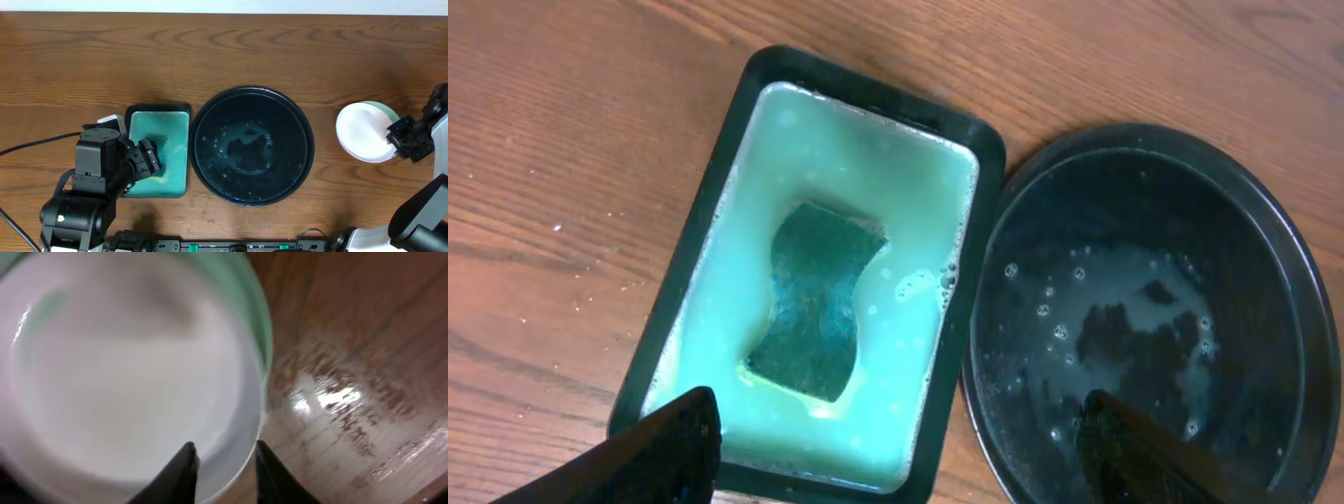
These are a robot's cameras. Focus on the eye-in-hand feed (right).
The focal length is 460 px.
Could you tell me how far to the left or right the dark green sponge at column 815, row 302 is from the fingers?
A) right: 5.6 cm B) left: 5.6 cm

B) left: 5.6 cm

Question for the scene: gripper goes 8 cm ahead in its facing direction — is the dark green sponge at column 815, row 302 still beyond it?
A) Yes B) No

A) Yes

